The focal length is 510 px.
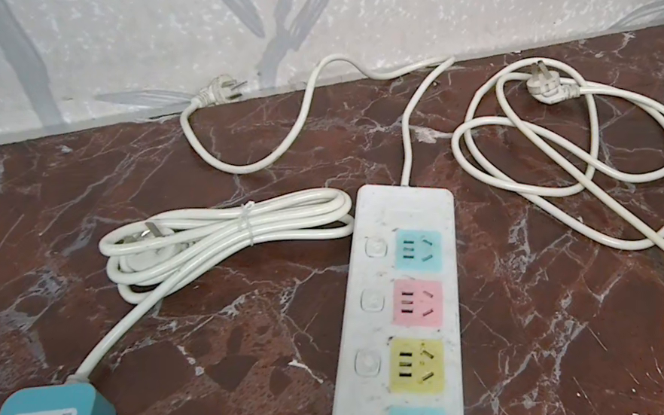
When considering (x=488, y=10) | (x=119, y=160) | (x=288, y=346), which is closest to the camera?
(x=288, y=346)

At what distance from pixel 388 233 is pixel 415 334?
0.080 metres

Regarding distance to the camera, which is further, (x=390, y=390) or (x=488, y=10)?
(x=488, y=10)

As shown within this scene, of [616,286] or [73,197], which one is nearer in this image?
[616,286]

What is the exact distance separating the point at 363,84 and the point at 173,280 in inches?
10.98

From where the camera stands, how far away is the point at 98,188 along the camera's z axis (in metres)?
0.480

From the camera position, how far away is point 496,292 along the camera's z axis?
38.4 cm

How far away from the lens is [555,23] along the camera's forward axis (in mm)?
613

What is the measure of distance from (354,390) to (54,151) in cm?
35.6

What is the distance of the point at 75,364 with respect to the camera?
1.253ft

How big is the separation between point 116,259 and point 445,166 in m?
0.275

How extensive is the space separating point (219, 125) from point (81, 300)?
18.9cm

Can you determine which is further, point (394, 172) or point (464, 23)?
point (464, 23)

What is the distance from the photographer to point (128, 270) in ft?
1.307

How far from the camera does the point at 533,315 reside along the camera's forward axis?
36.9cm

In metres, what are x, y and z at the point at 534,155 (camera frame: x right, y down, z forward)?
(0.202, -0.048, 0.471)

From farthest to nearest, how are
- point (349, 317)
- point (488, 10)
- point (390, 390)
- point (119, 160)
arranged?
point (488, 10) > point (119, 160) > point (349, 317) > point (390, 390)

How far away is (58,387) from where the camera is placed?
339 mm

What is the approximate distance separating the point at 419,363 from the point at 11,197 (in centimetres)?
36.4

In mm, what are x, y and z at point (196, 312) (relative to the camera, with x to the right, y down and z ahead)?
(-92, 69, 397)

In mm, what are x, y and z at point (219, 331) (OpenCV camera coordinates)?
(-74, 80, 387)

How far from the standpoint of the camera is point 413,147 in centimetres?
48.8

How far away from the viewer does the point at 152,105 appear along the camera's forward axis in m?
0.564
